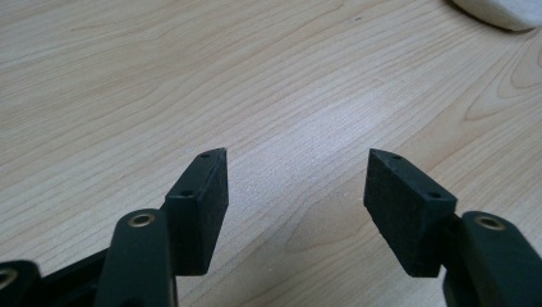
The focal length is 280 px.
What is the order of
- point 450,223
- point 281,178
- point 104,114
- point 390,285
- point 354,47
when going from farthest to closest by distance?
1. point 354,47
2. point 104,114
3. point 281,178
4. point 390,285
5. point 450,223

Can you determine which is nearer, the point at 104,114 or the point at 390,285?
the point at 390,285

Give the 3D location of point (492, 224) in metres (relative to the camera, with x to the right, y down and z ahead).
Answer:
(0.052, 0.017, 0.064)

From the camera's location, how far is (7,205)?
0.466 ft

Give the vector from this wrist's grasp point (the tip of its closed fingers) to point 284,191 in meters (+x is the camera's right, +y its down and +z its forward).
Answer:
(-0.003, 0.012, 0.030)

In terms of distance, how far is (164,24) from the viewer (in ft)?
0.705

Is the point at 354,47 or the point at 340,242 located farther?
the point at 354,47

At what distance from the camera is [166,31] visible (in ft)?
0.691

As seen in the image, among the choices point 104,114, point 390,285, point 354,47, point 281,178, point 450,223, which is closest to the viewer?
point 450,223

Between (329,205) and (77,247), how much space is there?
0.123 meters

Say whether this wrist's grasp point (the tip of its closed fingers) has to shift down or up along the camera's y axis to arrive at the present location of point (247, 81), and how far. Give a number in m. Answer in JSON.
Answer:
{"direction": "up", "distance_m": 0.055}

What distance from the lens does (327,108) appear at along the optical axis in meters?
0.170

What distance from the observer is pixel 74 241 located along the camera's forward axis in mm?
132

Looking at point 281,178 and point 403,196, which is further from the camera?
point 281,178

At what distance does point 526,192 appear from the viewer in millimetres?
139

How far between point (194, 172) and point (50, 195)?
0.370 feet

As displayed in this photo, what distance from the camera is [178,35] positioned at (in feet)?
0.683

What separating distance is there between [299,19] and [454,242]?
19.5 cm

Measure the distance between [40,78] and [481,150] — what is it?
27.9cm

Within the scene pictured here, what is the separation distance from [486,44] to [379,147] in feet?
0.406

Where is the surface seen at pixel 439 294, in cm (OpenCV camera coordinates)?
(7.2, 6.0, 11.8)

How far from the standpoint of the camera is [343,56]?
192mm

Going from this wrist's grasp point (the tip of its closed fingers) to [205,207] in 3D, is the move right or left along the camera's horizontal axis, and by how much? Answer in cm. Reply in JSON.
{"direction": "left", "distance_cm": 2.7}

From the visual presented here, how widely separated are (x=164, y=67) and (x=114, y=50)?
0.044 meters

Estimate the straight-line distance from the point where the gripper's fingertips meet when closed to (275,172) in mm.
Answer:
36

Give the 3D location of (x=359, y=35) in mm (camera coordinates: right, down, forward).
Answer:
(65, -87, 203)

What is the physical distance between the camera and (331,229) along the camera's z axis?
0.436ft
